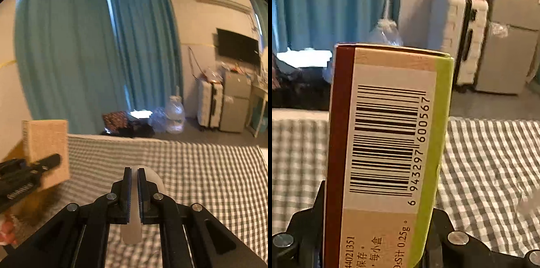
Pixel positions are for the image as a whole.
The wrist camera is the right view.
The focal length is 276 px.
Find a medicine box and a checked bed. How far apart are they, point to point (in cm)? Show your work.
Medicine box: at (385, 170), depth ≈ 7.6 cm
Checked bed: at (504, 157), depth ≈ 40.6 cm
Offset across the image ≈ 22.0 cm
Depth offset = 40.6 − 7.6 = 33.0 cm
Straight-line distance = √(offset across the image² + depth offset²) = √(22.0² + 33.0²) = 39.7 cm
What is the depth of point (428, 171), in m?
0.076
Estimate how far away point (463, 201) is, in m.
0.343
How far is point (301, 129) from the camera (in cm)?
43.5
